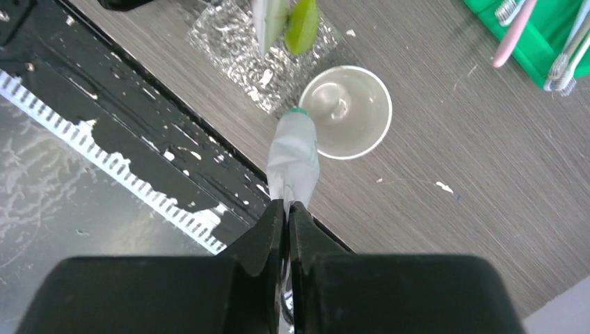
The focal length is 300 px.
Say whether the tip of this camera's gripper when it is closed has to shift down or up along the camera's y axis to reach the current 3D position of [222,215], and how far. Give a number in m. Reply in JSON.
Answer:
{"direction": "down", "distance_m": 0.042}

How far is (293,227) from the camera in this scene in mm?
106

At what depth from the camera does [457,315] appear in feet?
0.098

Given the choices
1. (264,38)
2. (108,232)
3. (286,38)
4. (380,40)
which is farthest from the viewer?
(108,232)

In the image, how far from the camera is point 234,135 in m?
0.374

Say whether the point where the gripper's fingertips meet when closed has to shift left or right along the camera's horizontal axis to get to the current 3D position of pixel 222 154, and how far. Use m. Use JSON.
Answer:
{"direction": "left", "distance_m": 0.084}

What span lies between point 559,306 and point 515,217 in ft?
0.605

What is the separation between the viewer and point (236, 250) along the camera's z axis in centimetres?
8.5

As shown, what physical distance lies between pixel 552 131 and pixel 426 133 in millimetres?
165

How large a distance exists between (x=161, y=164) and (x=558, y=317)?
63.3 cm

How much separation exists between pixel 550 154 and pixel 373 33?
0.947ft

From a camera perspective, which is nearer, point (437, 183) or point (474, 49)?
point (474, 49)

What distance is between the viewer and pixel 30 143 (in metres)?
0.365

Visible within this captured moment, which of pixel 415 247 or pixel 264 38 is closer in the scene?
pixel 264 38

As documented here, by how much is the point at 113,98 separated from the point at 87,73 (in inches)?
1.51

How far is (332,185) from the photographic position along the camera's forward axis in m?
0.398

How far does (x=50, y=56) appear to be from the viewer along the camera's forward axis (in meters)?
0.337

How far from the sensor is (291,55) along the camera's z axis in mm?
267

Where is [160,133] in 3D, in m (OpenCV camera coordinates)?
(-0.161, -0.046, 0.369)

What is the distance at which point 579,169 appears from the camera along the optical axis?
1.314ft

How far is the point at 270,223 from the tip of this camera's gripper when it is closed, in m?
0.040

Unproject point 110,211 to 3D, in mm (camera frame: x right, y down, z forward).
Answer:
(-240, 55, 397)

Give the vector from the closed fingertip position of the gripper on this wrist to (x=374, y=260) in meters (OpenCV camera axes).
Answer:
(0.012, -0.008, -0.116)

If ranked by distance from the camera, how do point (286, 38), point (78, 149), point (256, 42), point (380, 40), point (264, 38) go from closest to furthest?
point (264, 38)
point (286, 38)
point (256, 42)
point (380, 40)
point (78, 149)

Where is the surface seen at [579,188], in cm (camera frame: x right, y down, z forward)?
(39.6, 2.4, 40.9)

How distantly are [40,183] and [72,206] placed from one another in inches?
1.86

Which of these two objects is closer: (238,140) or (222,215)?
(238,140)
